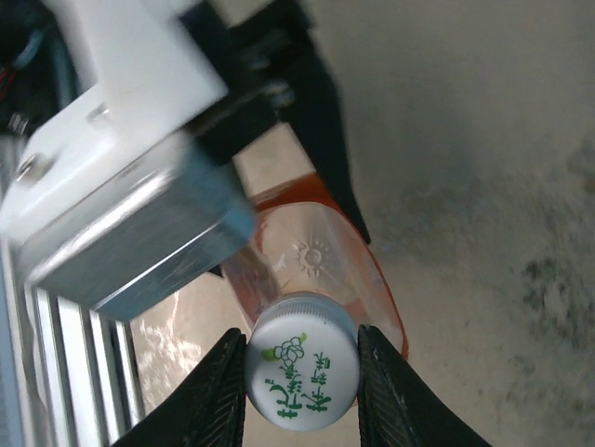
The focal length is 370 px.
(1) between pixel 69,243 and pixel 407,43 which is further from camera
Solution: pixel 407,43
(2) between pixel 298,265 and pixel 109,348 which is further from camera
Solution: pixel 109,348
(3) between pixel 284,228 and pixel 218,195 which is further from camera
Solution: pixel 284,228
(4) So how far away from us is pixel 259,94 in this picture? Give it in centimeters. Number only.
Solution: 6.4
